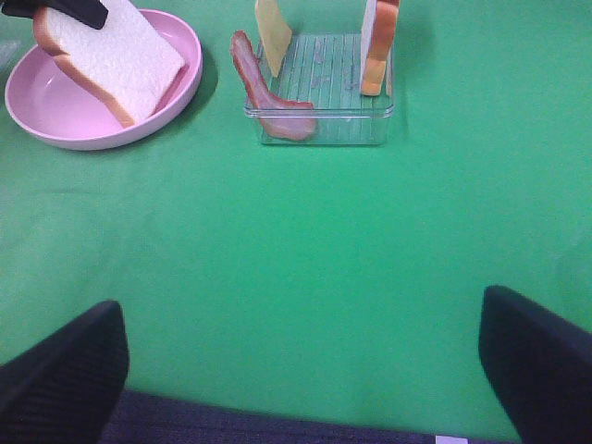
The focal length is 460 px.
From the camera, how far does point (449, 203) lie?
0.39 metres

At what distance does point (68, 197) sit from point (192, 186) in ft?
0.38

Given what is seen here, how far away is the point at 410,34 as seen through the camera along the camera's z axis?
0.52 meters

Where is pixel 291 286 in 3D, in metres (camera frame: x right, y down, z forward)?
(-0.003, 0.062, 0.357)

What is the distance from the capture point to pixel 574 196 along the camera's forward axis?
14.86 inches

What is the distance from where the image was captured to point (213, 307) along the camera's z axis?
0.35 m

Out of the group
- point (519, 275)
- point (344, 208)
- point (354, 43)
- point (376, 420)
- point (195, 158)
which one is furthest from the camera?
point (354, 43)

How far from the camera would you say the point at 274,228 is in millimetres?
390

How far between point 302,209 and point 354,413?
166 mm

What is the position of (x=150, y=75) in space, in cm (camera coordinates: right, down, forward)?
(-15.1, -13.5, 48.1)

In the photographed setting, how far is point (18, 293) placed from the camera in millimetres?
378

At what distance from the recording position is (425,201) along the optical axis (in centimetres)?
39.0

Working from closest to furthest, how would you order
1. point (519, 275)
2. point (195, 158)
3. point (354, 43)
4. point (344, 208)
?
1. point (519, 275)
2. point (344, 208)
3. point (195, 158)
4. point (354, 43)

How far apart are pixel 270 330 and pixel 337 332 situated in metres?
0.05

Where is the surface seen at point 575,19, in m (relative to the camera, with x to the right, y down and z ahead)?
(0.303, -0.201, 0.506)

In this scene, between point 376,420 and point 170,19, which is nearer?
point 376,420

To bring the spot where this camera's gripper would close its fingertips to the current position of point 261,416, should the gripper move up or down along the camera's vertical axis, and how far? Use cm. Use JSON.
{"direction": "down", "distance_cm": 10.7}

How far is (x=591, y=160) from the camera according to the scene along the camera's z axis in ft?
1.29

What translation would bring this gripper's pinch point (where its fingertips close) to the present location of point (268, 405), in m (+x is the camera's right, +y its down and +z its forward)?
(-0.018, 0.102, 0.189)

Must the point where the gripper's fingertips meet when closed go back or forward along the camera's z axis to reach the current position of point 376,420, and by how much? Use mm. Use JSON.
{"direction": "forward", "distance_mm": 177}

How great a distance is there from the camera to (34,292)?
0.38 meters

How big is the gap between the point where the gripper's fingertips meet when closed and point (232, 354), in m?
0.23

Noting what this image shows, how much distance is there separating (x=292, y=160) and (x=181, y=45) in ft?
0.69

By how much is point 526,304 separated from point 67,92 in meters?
0.52

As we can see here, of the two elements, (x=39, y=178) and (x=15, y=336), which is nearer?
(x=15, y=336)

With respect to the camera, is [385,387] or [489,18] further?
[489,18]

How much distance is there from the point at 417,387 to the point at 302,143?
235mm
